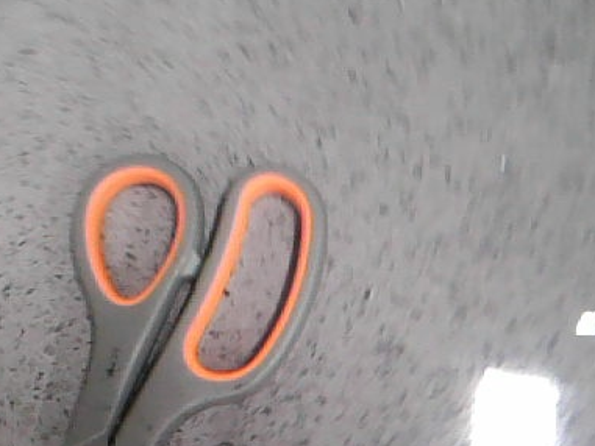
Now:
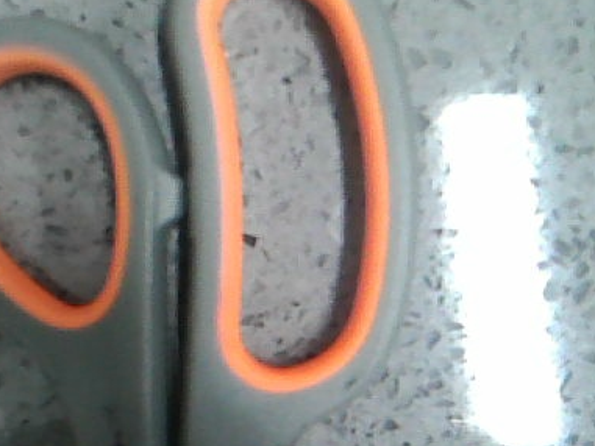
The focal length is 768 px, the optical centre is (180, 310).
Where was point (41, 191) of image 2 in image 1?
[131, 235]
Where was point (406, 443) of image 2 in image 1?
[273, 422]
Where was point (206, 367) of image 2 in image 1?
[184, 336]
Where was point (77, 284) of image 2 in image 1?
[129, 286]
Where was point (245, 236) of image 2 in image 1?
[224, 290]
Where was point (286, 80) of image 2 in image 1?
[271, 223]
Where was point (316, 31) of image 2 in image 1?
[292, 206]
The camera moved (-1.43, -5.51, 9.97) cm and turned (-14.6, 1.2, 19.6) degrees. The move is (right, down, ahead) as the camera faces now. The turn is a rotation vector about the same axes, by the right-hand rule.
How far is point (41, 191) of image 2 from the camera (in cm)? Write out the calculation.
Match in image 1: (131, 235)
Lens distortion: small
Without the rotation = (131, 235) rotated by (14.6, -1.2, -19.6) degrees = (54, 57)
Disparity in y = 57 - 191 = -134 px
Pixels from centre = 57 - 310 = -253 px
Depth = (focal length * move down - pixels from centre * move ahead) / disparity = (768 * (-5.51) - (-253) * 9.97) / (-134) = (-4231.68 - (-2522.41)) / (-134) = -1709.27 / (-134) = 12.8 cm
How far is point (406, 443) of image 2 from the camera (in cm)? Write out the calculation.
Match in image 1: (273, 422)
Lens distortion: small
Without the rotation = (273, 422) rotated by (14.6, -1.2, -19.6) degrees = (256, 194)
Disparity in y = 194 - 443 = -249 px
Pixels from centre = 194 - 310 = -116 px
Depth = (focal length * move down - pixels from centre * move ahead) / disparity = (768 * (-5.51) - (-116) * 9.97) / (-249) = (-4231.68 - (-1156.52)) / (-249) = -3075.16 / (-249) = 12.4 cm
